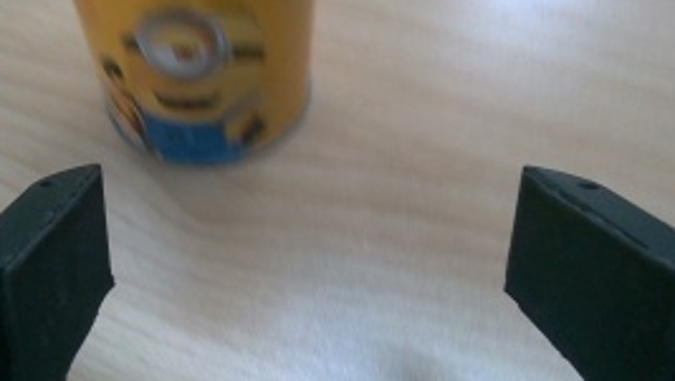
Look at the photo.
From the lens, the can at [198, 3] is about 11.7 cm away.
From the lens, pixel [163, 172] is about 16.1 cm away.
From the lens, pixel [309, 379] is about 13.4 cm away.
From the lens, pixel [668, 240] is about 7.4 cm away.
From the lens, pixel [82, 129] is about 16.7 cm away.
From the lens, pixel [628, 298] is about 7.5 cm away.
